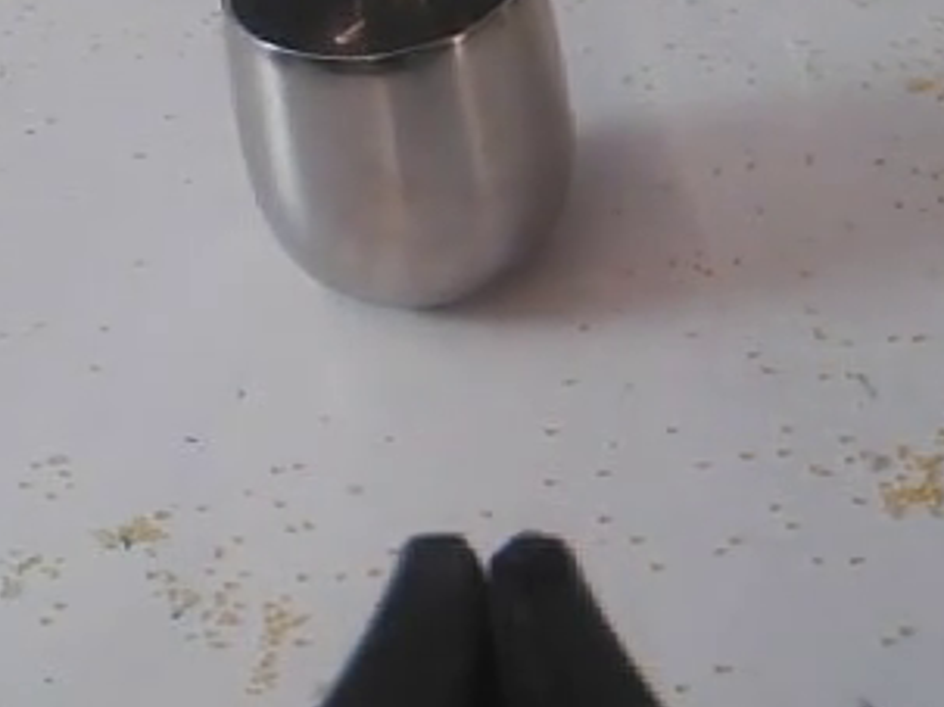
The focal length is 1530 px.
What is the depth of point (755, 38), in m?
0.42
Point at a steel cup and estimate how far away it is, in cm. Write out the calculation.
Position in the image: (400, 91)
Endpoints: (241, 133), (562, 67)
Span in pixels = √((562 − 241)² + (133 − 67)²) = 328 px
Physical span ≈ 7.1 cm
Depth = focal length × physical span / span in pixels = 1530 × 7.1 / 328 = 33.1 cm
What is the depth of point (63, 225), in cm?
39.1
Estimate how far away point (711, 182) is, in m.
0.38
